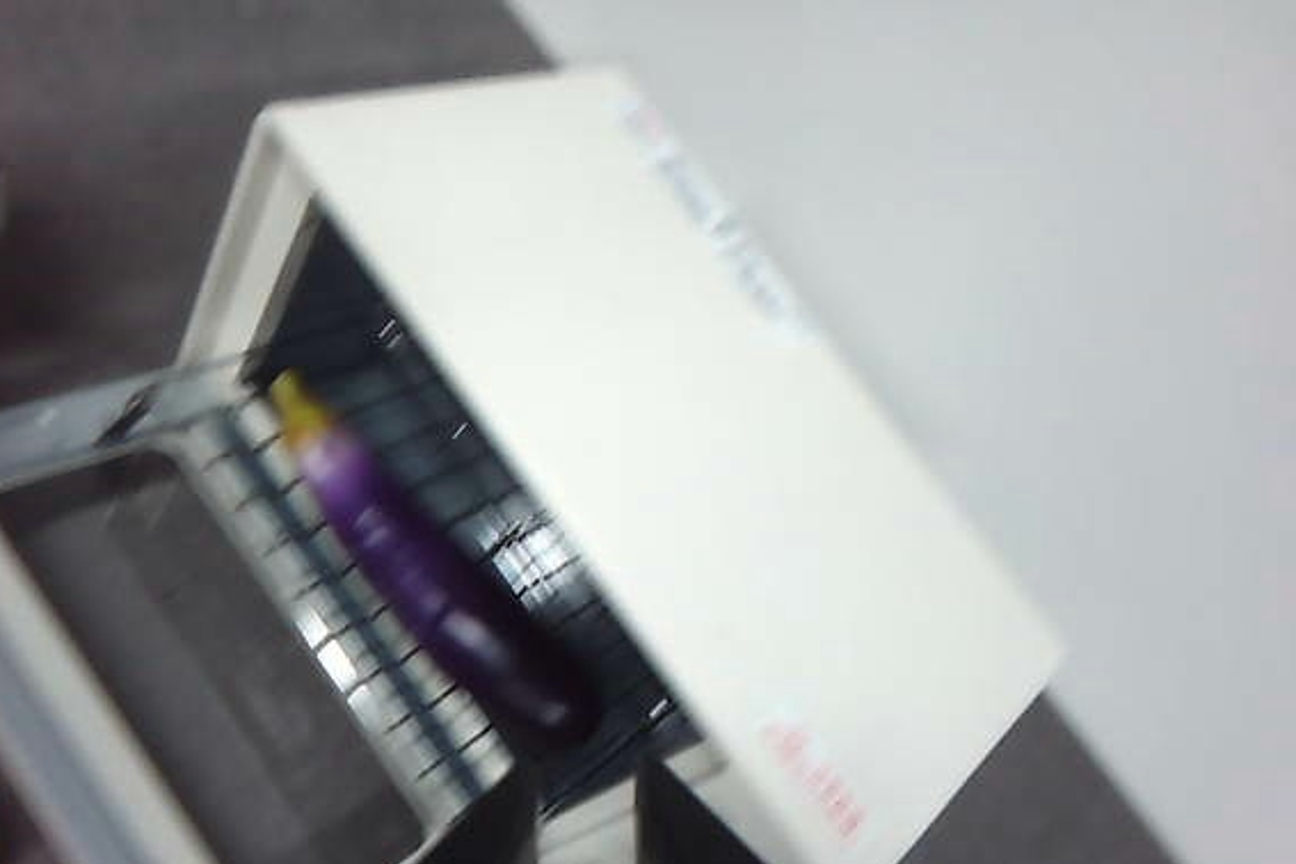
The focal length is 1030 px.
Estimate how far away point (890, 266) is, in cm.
74.0
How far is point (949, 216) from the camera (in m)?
0.698
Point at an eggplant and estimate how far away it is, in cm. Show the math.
Pixel: (465, 618)
Edge pixels: (276, 409), (579, 742)
Size in the image = √((579 - 276)² + (742 - 409)²) = 450 px
True size ≈ 19.6 cm
Depth = focal length · true size / size in the image = 1030 · 19.6 / 450 = 44.9 cm
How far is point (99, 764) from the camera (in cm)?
40.1
